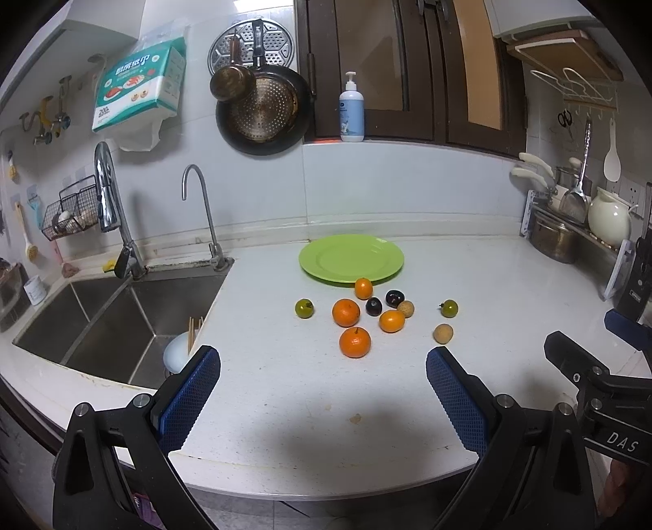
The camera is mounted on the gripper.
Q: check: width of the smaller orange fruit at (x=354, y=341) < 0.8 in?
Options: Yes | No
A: No
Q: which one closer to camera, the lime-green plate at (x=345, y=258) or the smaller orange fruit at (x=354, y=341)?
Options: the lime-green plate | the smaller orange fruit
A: the smaller orange fruit
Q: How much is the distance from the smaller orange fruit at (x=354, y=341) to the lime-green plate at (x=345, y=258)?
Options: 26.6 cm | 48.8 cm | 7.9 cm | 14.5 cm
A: 26.6 cm
